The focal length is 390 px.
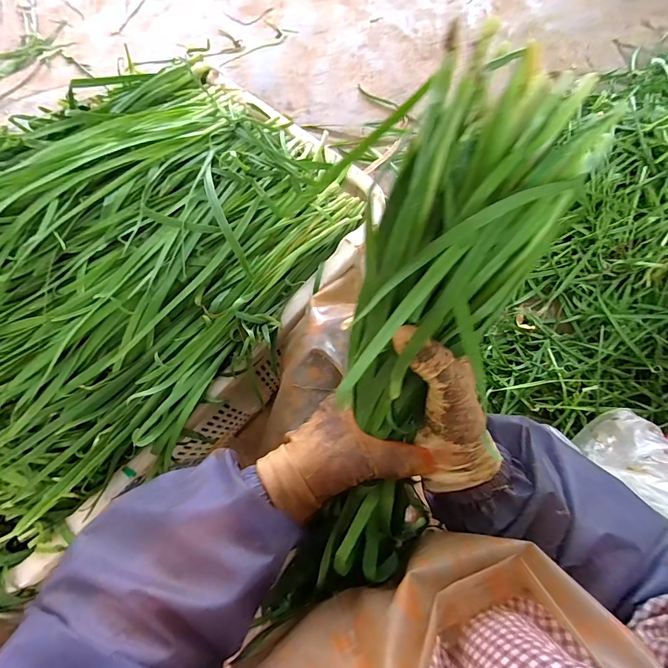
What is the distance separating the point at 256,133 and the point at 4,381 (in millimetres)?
423

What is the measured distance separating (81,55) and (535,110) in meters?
1.46

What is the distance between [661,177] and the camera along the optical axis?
802 millimetres

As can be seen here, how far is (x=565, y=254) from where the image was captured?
2.853ft

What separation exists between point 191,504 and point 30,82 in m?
1.47

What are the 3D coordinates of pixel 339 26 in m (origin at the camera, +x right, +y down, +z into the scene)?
(0.017, -0.931, 1.181)

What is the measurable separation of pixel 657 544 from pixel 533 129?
31.5 cm

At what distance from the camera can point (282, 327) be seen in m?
0.48

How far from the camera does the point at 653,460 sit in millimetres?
553

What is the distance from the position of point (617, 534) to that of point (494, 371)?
551 millimetres

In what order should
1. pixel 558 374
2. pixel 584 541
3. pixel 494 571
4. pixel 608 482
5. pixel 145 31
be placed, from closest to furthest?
pixel 494 571 → pixel 584 541 → pixel 608 482 → pixel 558 374 → pixel 145 31

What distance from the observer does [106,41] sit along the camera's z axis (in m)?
1.18

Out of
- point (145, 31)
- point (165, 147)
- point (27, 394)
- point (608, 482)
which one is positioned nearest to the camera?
point (608, 482)

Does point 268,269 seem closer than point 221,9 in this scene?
Yes

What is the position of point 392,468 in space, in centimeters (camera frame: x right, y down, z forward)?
(4.2, 9.8, 28.4)

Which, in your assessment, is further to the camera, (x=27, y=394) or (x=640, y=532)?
(x=27, y=394)

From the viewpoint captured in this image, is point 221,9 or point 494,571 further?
point 221,9

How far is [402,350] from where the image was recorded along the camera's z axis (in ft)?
0.86

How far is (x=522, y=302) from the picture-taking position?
0.87 metres

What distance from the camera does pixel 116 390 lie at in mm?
421

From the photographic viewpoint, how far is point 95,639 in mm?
230

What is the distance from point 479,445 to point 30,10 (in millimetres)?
1850

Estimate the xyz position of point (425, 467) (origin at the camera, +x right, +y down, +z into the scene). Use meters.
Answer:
(0.068, 0.100, 0.291)
